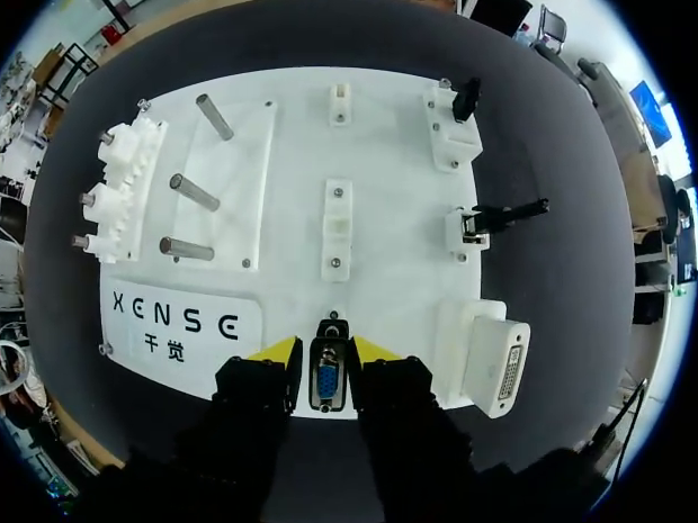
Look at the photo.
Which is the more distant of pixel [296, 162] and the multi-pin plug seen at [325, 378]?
pixel [296, 162]
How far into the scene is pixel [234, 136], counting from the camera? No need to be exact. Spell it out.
one hundred twenty-nine millimetres
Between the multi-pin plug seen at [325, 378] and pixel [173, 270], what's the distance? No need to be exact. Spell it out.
one hundred nineteen millimetres
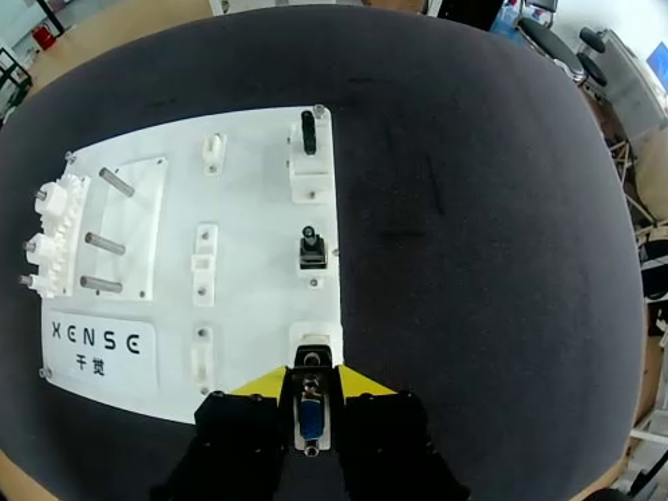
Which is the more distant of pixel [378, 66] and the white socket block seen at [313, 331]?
pixel [378, 66]
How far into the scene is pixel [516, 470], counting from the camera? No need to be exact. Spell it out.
one hundred sixty-six millimetres
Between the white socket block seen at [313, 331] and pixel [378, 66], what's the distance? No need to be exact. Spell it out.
two hundred sixty-six millimetres
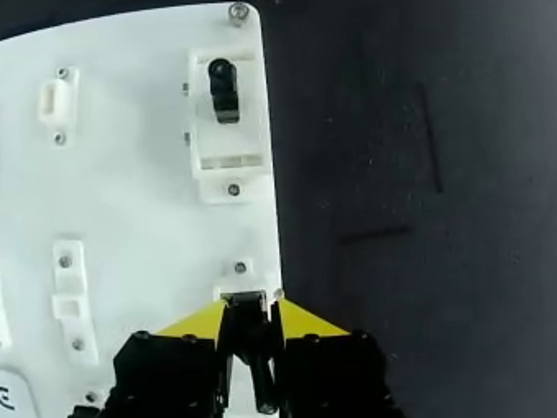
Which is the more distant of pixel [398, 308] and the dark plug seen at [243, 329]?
pixel [398, 308]
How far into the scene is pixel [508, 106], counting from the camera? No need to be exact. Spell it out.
one hundred sixty-eight millimetres
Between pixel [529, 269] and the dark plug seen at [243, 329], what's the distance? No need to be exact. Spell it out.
one hundred eighty-one millimetres
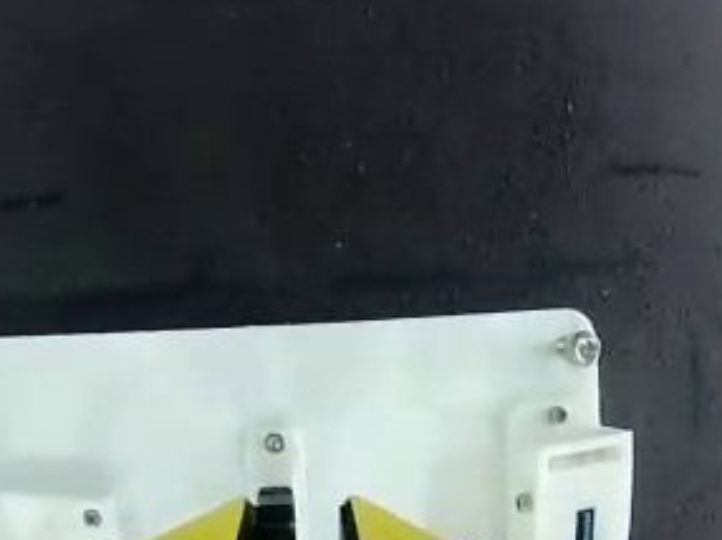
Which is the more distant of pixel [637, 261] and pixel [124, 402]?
pixel [637, 261]
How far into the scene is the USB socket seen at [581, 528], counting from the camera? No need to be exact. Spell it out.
one hundred fourteen millimetres
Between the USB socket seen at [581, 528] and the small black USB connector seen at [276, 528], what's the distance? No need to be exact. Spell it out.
seventy-six millimetres
